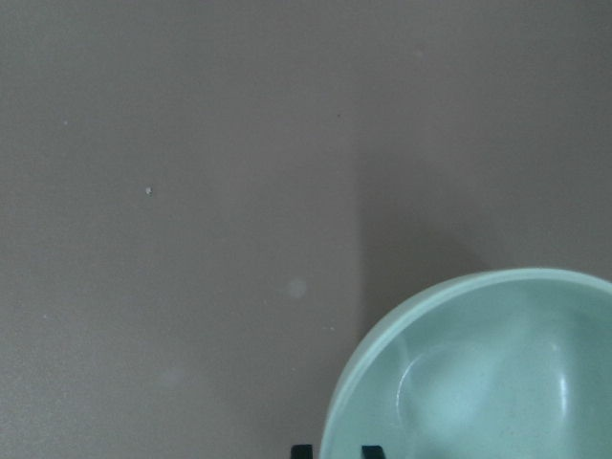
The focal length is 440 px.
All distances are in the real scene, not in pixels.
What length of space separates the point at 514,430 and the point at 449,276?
73mm

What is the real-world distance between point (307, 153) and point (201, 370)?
0.330 feet

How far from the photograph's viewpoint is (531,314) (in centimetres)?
18.8

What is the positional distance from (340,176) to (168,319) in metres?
0.09

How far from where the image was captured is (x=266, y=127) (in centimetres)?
18.1

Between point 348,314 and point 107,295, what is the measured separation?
99mm

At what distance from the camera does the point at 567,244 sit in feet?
0.64

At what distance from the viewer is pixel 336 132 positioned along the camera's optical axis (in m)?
0.18

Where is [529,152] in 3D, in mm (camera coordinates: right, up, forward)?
(96, 34, 191)

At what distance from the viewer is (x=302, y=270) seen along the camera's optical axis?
186 millimetres

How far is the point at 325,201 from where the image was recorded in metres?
0.18

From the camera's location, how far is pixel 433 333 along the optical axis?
18.6cm

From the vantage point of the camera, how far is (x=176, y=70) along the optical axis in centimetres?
17.6

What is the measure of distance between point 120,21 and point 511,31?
159 millimetres

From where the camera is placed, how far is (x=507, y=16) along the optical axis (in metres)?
0.19

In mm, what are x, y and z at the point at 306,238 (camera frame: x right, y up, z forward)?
(0, -3, 185)

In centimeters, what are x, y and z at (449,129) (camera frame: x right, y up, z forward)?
(6.0, 4.3, 18.7)

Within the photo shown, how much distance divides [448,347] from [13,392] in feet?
0.59
